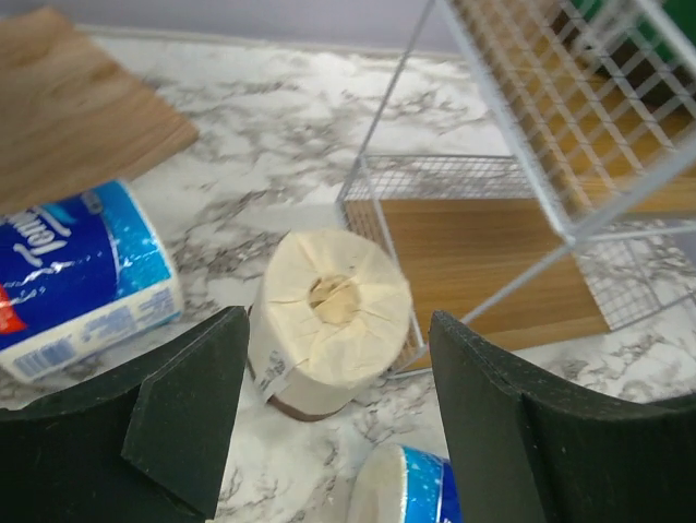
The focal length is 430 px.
Of the spot at pixel <162, 110> and the spot at pixel <595, 79>, the one in front from the camera's view is the spot at pixel <595, 79>.
From the viewpoint of this photo, the spot at pixel <298, 423> is 35.3 cm away.
The depth of the spot at pixel <421, 301> is 43.1 cm.
Between the spot at pixel <119, 154> and the spot at pixel <323, 376>, the one more in the foreground is the spot at pixel <323, 376>.
In camera coordinates, the spot at pixel <414, 75> has a depth of 63.5 cm.
The spot at pixel <323, 376> and the spot at pixel <298, 423> are 11.5 cm apart.
